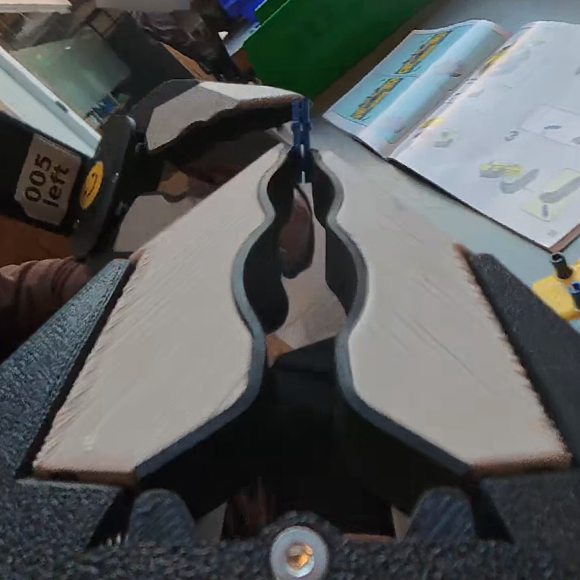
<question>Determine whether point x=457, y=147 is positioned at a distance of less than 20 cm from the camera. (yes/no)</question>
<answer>no</answer>
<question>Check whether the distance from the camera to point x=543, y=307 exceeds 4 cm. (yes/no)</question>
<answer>yes</answer>
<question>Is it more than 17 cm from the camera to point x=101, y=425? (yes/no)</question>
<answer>no</answer>
